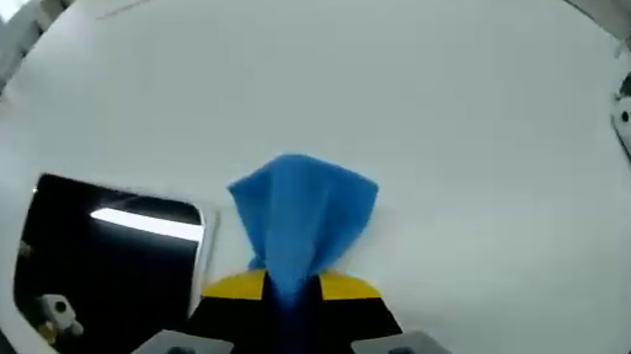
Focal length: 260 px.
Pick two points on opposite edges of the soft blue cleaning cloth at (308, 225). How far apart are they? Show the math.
Physical size ≈ 5.4 cm
Opposite edges: (252, 175), (340, 255)
Size in the image = √((340 − 252)² + (255 − 175)²) = 119 px
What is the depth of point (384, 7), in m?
0.243
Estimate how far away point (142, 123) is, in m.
0.207
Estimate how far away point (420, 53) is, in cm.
20.1
